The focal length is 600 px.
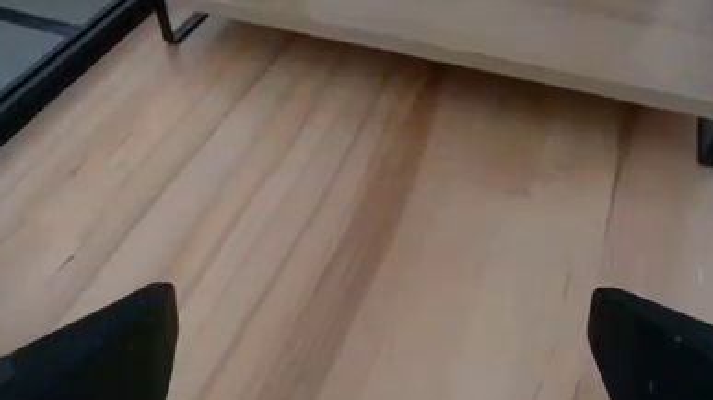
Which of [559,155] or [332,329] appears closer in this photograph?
[332,329]

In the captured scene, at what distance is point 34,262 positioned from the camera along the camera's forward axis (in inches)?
13.23

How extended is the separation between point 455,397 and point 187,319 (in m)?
0.143

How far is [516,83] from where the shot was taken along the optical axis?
0.438m

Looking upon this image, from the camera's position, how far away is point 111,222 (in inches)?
13.99

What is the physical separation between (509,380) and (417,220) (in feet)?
0.352

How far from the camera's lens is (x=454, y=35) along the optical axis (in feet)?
1.310

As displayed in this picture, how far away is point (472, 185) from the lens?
14.58 inches

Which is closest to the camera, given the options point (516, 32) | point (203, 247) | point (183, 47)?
point (203, 247)

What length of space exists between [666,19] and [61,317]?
42.1 centimetres

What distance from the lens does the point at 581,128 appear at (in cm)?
40.4

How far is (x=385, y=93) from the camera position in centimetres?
43.2

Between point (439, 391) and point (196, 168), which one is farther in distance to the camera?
point (196, 168)

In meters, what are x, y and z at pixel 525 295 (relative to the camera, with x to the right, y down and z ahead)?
(0.090, 0.051, 0.317)

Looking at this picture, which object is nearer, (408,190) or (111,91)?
(408,190)

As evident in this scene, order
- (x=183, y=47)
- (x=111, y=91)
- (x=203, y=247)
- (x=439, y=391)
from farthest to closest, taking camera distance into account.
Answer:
(x=183, y=47) → (x=111, y=91) → (x=203, y=247) → (x=439, y=391)

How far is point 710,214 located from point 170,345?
0.348m

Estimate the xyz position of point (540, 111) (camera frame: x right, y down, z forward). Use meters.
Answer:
(0.127, -0.061, 0.417)

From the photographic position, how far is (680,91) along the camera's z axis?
0.357 metres

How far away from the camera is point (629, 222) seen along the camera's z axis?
349mm

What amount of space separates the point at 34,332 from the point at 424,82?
0.301 meters

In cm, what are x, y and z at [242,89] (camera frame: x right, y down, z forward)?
(-8.4, -8.1, 43.9)

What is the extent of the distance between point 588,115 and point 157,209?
29.2 cm
